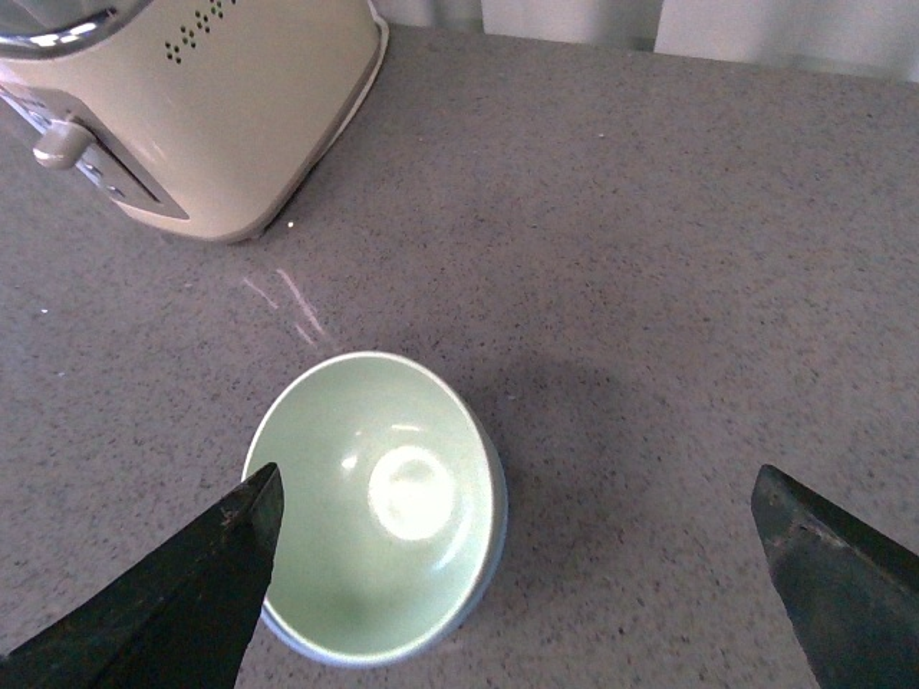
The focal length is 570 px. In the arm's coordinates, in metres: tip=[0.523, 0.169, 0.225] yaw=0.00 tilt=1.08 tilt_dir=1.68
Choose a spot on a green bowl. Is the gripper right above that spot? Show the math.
Green bowl: pixel (391, 541)
Going straight down, the gripper lands at: (563, 620)
Gap right in the image ≈ -0.088 m
Gap up in the image ≈ 0.039 m
Image right, in the arm's axes = (cos(yaw), sin(yaw)) = (cos(0.00), sin(0.00)) = (1.000, 0.000)
Image up, in the arm's axes = (-sin(yaw), cos(yaw)) = (0.000, 1.000)
Move = gap right · image right + gap up · image up = -0.088 · (1.000, 0.000) + 0.039 · (0.000, 1.000) = (-0.088, 0.039) m
Target = tip + move = (0.523, 0.169) + (-0.088, 0.039) = (0.435, 0.208) m
Distance to move = √((-0.088)² + 0.039²) = 0.096 m
Lined up (within 0.02 m)? 0.096 ≥ 0.02, so no
